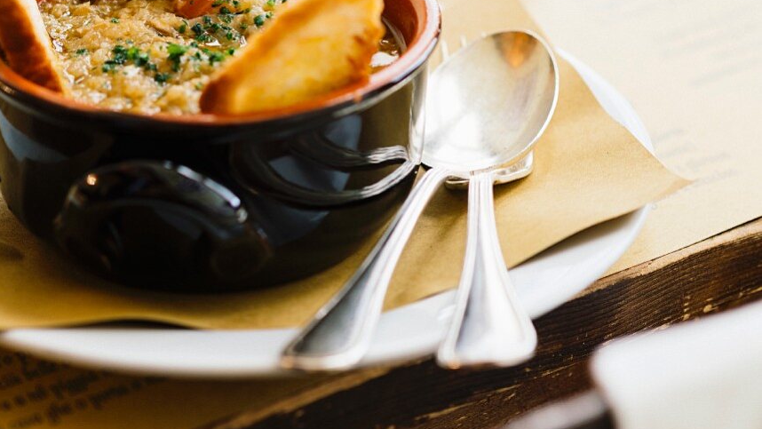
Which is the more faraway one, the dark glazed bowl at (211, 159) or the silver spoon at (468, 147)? The silver spoon.
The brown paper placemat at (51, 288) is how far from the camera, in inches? 20.6 in.
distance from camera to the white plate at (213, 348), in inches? 19.3 in.
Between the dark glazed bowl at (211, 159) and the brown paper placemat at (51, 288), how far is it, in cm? 6.6 cm.
